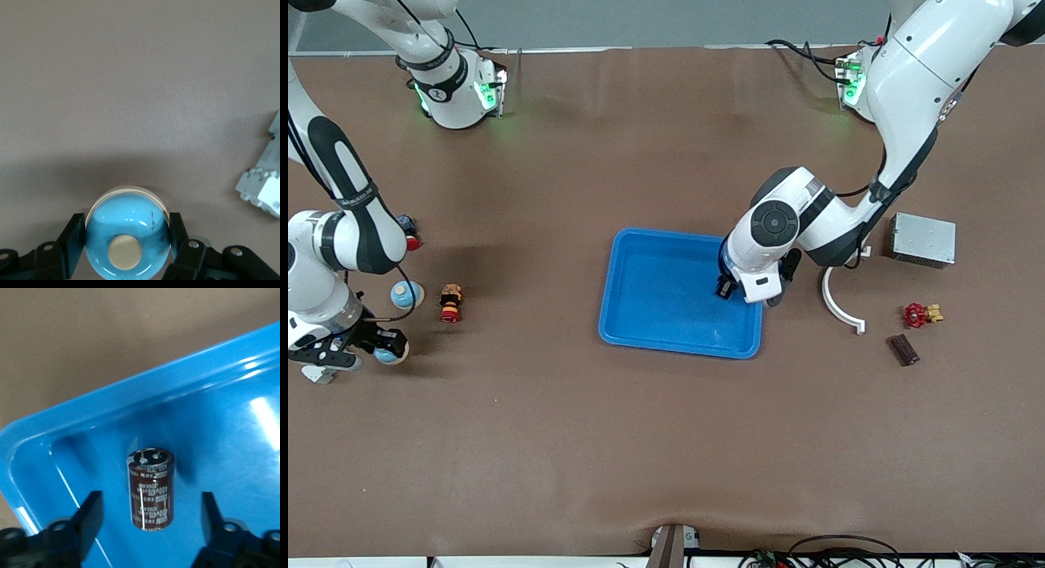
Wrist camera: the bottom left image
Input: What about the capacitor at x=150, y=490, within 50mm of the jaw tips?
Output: yes
